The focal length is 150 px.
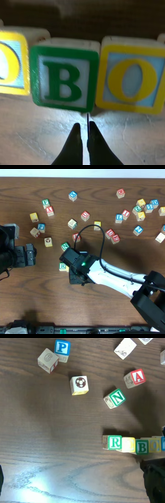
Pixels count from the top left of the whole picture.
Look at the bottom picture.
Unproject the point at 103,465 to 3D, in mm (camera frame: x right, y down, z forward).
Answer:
(44, 97, 326)

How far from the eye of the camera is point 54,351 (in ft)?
0.949

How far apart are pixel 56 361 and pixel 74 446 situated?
17.7 cm

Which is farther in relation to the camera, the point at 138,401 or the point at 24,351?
the point at 138,401

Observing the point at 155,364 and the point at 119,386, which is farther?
the point at 155,364

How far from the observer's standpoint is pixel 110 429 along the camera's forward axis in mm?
336

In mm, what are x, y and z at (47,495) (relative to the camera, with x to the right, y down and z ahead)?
(-72, 152, 294)

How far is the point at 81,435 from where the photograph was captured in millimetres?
320

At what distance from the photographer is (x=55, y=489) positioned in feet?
0.981

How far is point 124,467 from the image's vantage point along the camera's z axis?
337 millimetres

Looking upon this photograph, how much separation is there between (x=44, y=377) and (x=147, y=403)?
0.804 ft

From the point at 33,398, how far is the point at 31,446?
0.100 meters

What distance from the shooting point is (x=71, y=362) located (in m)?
0.327

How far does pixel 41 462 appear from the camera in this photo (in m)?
0.296

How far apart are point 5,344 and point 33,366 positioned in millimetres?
71

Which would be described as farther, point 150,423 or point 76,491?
point 150,423

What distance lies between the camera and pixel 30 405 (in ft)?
0.983

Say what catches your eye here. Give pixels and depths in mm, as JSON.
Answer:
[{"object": "cube", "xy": [135, 377], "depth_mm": 324}]
